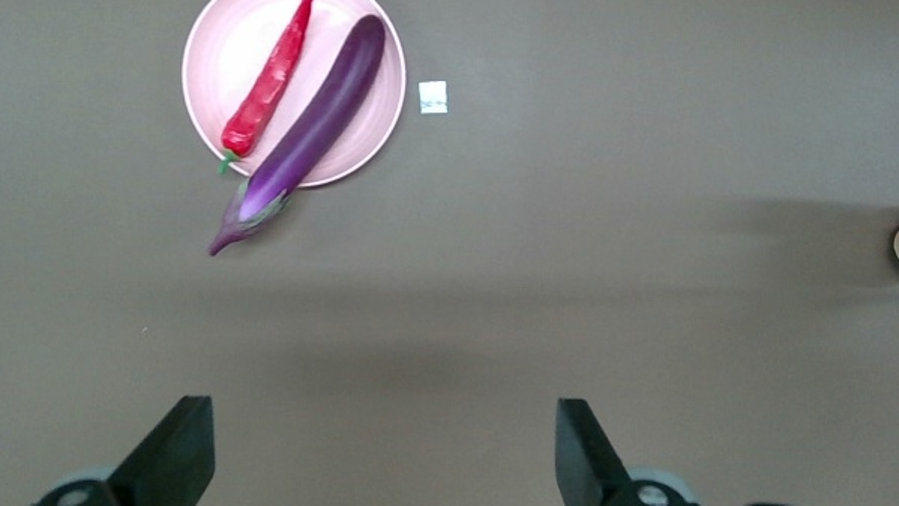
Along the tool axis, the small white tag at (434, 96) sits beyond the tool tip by 40 centimeters.
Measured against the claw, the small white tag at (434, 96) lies right.
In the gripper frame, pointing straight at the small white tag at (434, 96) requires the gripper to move up.
